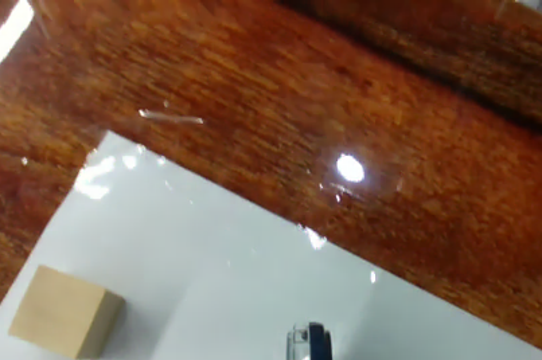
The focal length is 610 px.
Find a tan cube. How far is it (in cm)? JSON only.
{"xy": [69, 308], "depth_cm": 24.6}
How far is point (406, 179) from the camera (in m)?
0.299
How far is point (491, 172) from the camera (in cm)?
30.2
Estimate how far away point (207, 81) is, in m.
0.303
